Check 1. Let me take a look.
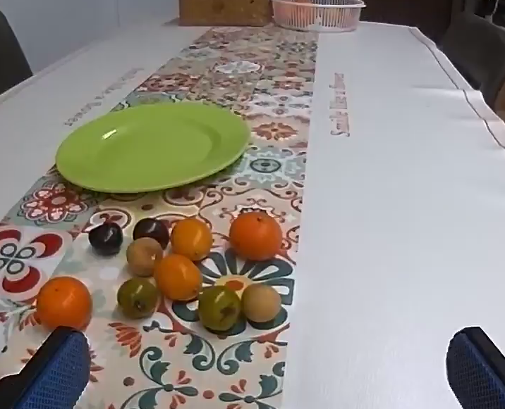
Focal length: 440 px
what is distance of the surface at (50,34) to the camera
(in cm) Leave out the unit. 152.5
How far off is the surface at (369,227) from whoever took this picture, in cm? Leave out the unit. 37.1
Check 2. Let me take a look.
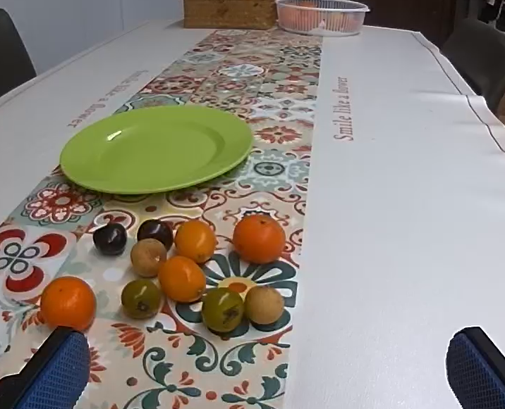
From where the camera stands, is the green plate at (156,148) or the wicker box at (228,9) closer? green plate
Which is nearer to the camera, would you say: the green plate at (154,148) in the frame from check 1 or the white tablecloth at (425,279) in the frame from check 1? white tablecloth
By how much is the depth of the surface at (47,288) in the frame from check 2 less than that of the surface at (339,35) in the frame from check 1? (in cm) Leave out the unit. 76.8
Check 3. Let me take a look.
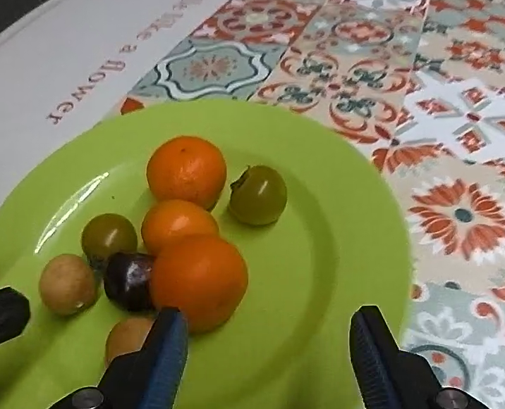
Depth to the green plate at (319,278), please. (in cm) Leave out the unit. 18.9
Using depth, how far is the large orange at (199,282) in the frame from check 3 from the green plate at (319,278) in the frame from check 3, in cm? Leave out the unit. 5.7
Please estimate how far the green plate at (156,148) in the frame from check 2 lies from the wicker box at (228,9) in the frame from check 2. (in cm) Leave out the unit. 78.2
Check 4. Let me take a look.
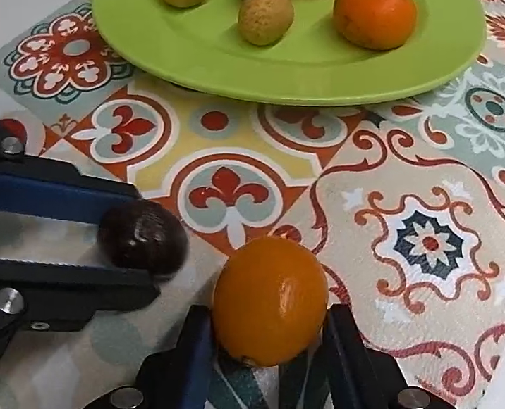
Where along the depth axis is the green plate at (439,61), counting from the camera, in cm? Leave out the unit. 17.7
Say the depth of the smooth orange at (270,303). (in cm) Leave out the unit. 11.1
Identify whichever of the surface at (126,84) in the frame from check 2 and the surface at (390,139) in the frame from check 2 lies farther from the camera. surface at (126,84) in the frame from check 2
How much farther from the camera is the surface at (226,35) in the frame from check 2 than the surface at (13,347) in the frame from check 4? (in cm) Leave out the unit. 93.8
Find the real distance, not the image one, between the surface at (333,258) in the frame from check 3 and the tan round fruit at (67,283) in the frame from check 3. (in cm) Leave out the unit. 12.0
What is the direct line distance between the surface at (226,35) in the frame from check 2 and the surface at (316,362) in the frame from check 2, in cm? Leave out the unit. 97.5
